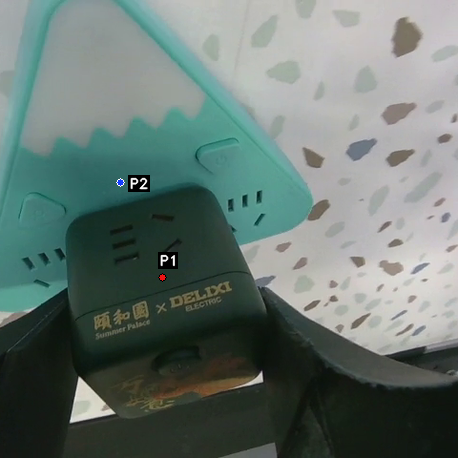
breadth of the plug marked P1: 56 mm
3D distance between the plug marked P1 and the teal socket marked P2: 38 mm
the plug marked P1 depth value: 115 mm
